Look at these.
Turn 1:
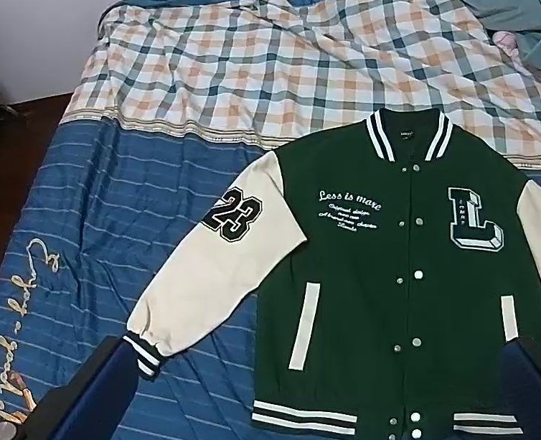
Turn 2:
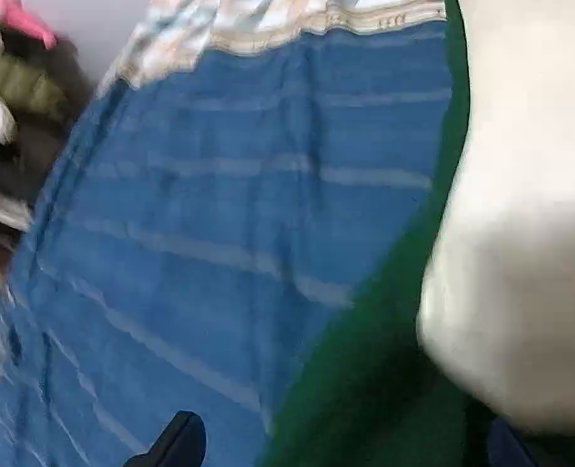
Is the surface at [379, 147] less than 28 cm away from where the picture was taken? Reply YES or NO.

YES.

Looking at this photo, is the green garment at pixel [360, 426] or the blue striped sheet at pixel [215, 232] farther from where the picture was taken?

The blue striped sheet.

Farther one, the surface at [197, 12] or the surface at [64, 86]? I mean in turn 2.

The surface at [64, 86].

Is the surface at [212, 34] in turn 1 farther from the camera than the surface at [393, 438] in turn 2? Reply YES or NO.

YES.

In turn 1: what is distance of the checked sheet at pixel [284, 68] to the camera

102.2 cm.

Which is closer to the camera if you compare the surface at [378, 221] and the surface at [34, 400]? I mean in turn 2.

The surface at [378, 221].

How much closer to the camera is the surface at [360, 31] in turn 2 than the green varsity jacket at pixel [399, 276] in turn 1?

45.6 cm.

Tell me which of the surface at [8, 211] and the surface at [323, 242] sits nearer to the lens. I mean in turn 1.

The surface at [323, 242].

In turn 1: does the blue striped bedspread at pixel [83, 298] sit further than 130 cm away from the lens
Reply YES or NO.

NO.

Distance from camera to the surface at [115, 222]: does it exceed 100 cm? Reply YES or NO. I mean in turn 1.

NO.

